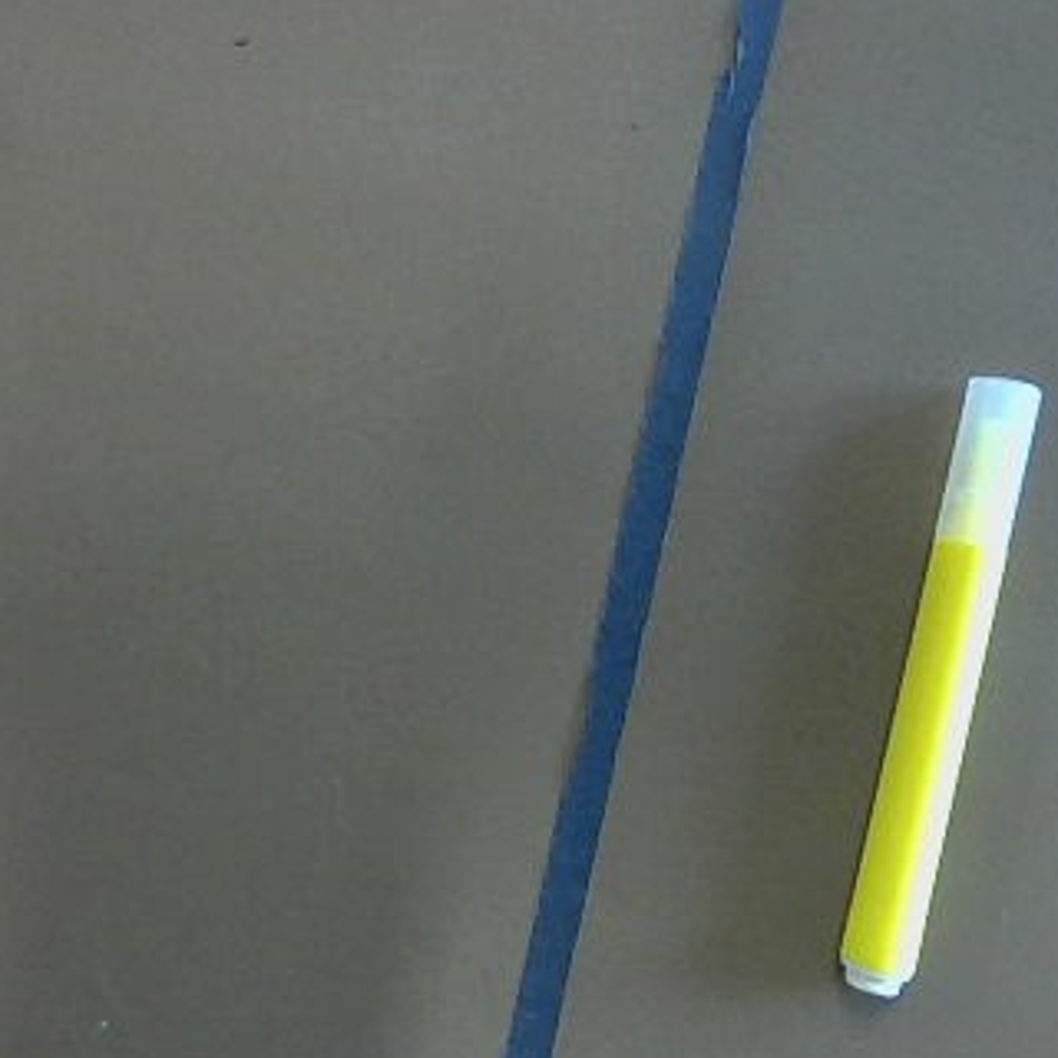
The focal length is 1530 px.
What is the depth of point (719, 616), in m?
0.335
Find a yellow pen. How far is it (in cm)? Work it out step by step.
Location: (940, 695)
Endpoints: (870, 995), (1005, 378)
Apparent span = sqrt((1005 - 870)**2 + (995 - 378)**2) = 632 px
True span ~ 13.3 cm
Distance = focal length * true span / apparent span = 1530 * 13.3 / 632 = 32.2 cm
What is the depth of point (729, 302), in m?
0.335
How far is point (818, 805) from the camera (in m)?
0.334
